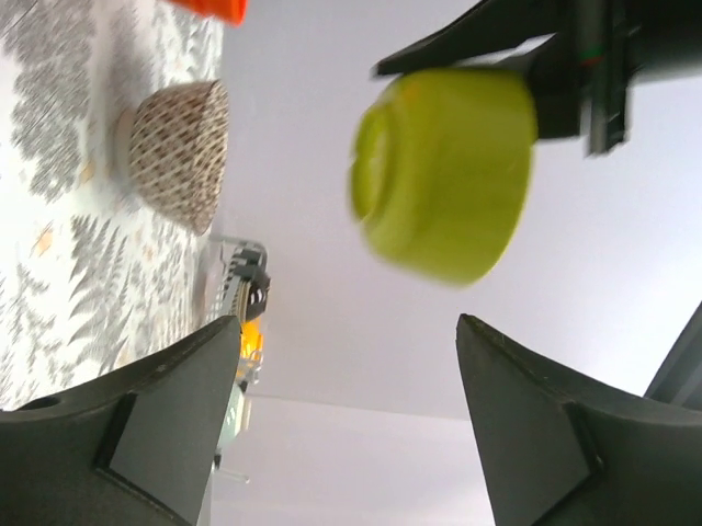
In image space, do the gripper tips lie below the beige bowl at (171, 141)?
Yes.
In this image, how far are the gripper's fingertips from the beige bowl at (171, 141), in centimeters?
19.5 cm.
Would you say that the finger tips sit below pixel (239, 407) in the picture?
No.
